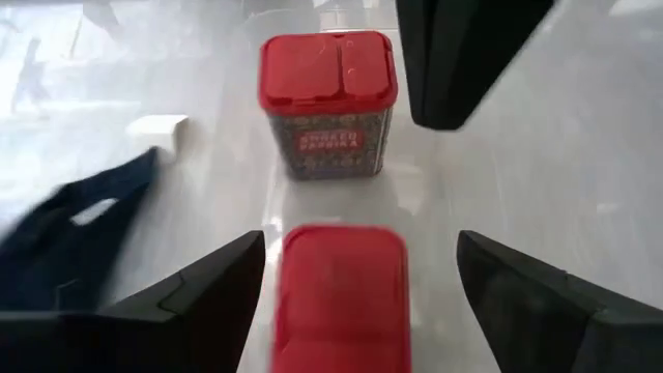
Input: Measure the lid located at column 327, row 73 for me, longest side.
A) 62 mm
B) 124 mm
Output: A)
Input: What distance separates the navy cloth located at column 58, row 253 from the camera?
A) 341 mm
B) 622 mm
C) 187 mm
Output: C)
